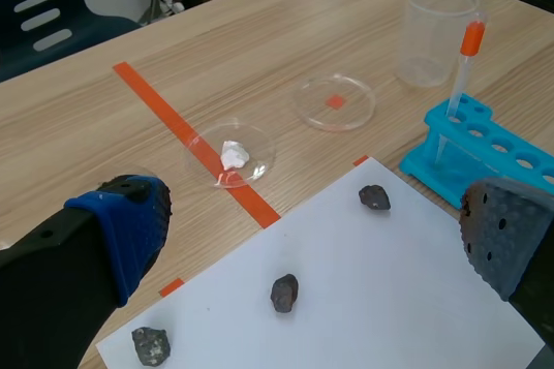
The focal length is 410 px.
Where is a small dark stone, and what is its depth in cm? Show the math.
Pixel: (150, 342)
Edge pixels: (146, 326), (158, 365)
Size in pixels = √((158 − 146)² + (365 − 326)²) = 41 px
Real size ≈ 2.8 cm
Distance from the camera = focal length × real size / size in pixels = 410 × 2.8 / 41 = 28.0 cm
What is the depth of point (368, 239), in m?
0.35
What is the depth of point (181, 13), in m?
0.60
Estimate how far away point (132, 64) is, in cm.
52.2
